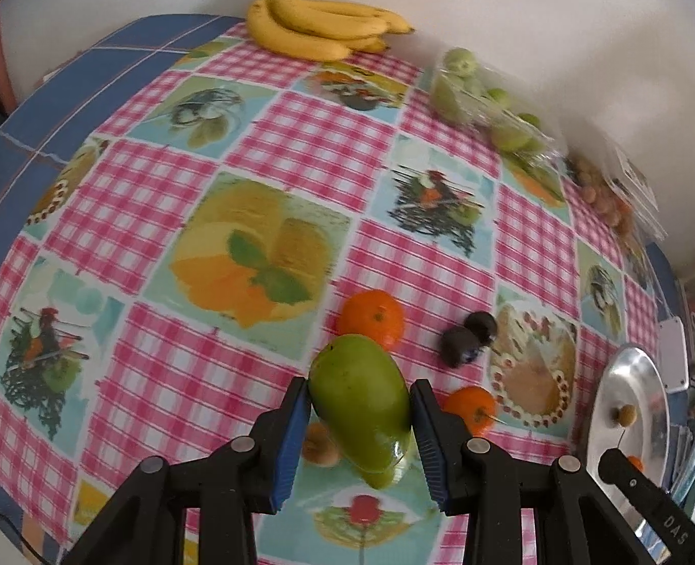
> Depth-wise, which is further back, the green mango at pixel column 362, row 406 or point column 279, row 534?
point column 279, row 534
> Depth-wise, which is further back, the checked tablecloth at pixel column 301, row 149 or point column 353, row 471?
the checked tablecloth at pixel column 301, row 149
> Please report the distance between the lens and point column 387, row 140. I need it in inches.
10.9in
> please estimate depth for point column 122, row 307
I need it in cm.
16.5cm
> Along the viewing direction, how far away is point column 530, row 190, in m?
0.308m
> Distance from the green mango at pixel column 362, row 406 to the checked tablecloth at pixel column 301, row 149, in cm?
22.2cm
